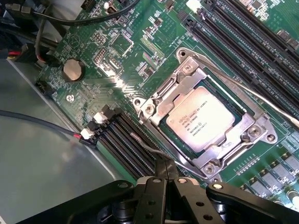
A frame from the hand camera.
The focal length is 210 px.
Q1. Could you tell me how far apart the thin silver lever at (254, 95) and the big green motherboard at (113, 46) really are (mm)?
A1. It comes to 123 millimeters.

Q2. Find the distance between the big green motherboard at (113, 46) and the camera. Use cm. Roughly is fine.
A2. 18 centimeters.

